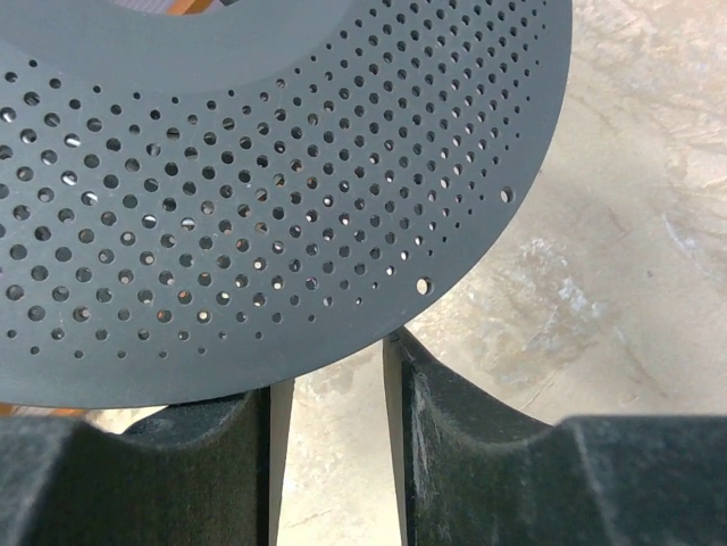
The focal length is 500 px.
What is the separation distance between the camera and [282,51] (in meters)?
0.10

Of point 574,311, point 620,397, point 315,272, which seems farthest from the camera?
point 574,311

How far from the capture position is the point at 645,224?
29.7 centimetres

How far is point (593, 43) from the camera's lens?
355mm

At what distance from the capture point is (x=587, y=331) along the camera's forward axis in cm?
29.0

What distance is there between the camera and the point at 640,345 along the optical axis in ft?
0.91

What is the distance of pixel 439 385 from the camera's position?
0.10 meters

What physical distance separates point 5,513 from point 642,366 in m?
0.30

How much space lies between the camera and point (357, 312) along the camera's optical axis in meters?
0.10

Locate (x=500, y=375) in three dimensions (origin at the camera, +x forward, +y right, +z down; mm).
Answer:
(302, 83, 63)

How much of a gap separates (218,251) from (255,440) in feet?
0.12

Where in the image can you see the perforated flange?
(194, 171)

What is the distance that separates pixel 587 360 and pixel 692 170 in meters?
0.13

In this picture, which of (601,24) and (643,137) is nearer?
(643,137)

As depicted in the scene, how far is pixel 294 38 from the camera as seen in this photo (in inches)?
3.84

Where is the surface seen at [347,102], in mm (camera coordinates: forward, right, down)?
(100, -3, -34)

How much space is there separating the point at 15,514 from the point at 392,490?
0.994 feet

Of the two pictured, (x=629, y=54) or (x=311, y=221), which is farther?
(x=629, y=54)
